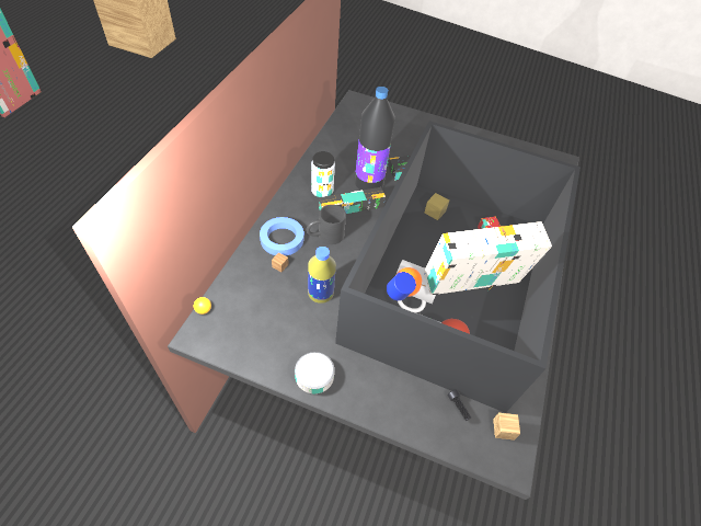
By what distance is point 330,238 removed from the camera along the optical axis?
1268mm

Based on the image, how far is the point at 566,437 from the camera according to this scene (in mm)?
1662

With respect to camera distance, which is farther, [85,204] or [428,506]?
[85,204]

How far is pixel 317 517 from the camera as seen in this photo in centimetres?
145.8

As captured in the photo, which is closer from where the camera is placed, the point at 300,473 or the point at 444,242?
the point at 444,242

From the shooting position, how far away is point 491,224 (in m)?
1.32

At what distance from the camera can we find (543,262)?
1.17 meters

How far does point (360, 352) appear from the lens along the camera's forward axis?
1094mm

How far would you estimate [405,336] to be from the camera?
3.184ft

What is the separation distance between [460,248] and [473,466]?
43.8 centimetres

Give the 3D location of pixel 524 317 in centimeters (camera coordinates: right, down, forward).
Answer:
(41.7, 13.0, 115.9)

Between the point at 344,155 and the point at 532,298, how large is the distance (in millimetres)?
720

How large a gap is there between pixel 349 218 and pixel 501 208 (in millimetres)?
439

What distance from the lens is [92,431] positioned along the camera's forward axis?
156.2 cm

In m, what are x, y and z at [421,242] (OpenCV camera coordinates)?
(0.192, -0.055, 1.311)

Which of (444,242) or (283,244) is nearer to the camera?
(444,242)

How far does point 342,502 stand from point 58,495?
849 millimetres
